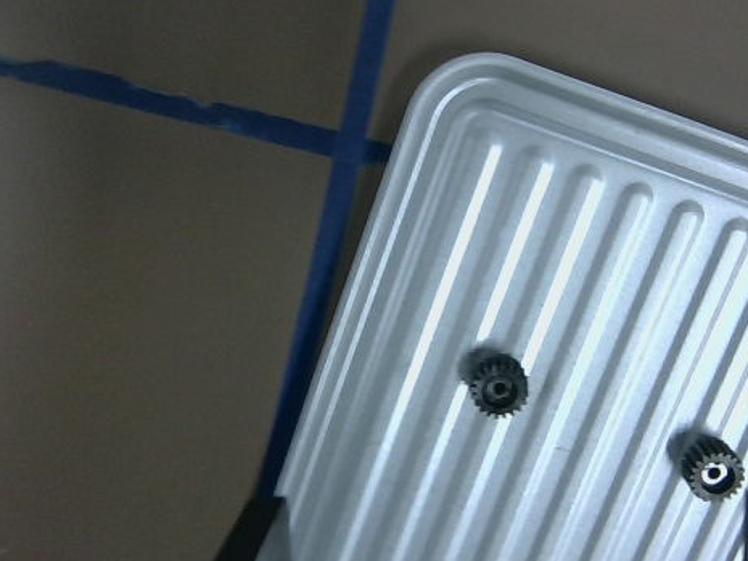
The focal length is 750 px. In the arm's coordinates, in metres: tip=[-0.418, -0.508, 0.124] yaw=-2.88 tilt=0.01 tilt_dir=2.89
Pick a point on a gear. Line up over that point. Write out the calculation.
Gear: at (497, 384)
Where the gripper would land: (485, 354)
Gap right in the image ≈ 0.004 m
Gap up in the image ≈ -0.011 m
Image right, in the arm's axes = (cos(yaw), sin(yaw)) = (cos(-2.88), sin(-2.88)) = (-0.966, -0.259)
Image up, in the arm's axes = (-sin(yaw), cos(yaw)) = (0.259, -0.966)
Move = gap right * image right + gap up * image up = 0.004 * (-0.966, -0.259) + (-0.011) * (0.259, -0.966) = (-0.007, 0.010) m
Target = tip + move = (-0.418, -0.508) + (-0.007, 0.010) = (-0.425, -0.498) m
Length of the move = sqrt((-0.007)^2 + 0.010^2) = 0.012 m
Lined up to begin with (within 0.02 m)? 0.012 < 0.02, so yes
